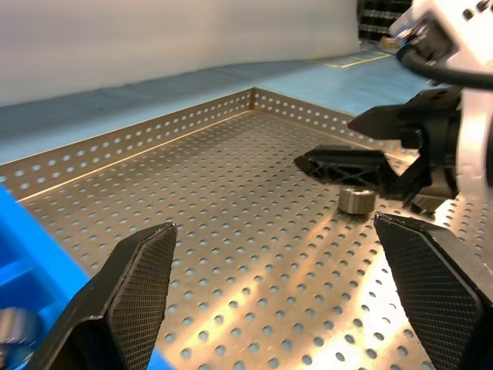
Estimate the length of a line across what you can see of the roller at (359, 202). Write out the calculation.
Real size ≈ 3.4 cm
Opposite edges: (339, 199), (374, 205)
Size in pixels = sqrt((374 - 339)^2 + (205 - 199)^2) = 36 px
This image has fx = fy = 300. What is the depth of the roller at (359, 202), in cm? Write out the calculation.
Depth = focal length * real size / size in pixels = 300 * 3.4 / 36 = 28.3 cm
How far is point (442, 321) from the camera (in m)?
0.068
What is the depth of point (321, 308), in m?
0.216
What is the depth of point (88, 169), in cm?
33.3
